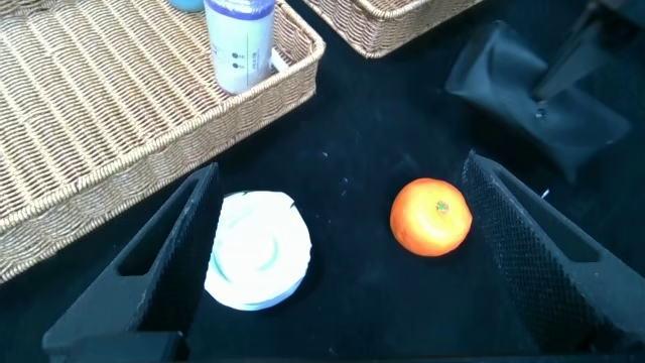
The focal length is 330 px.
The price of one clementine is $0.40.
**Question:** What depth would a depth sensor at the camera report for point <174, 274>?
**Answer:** The distance from the camera to point <174, 274> is 8.4 centimetres.

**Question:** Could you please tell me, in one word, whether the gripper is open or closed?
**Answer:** Open

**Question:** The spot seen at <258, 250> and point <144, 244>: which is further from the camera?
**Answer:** When the spot seen at <258, 250> and point <144, 244> are compared by camera distance, the farther is the spot seen at <258, 250>.

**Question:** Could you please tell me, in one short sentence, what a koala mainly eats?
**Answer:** A koala mainly eats eucalyptus leaves.

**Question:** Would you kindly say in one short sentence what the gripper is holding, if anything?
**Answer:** The gripper isn't holding anything.

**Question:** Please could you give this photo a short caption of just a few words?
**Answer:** Orange fruit and wicker baskets on black

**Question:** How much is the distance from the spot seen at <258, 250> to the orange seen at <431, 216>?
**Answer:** Between the spot seen at <258, 250> and the orange seen at <431, 216>, the distance is 15.8 centimetres.

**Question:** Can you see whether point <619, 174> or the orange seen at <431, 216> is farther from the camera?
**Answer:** Of point <619, 174> and the orange seen at <431, 216>, the camera is farther from point <619, 174>.

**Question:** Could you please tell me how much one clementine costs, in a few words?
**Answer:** $0.40

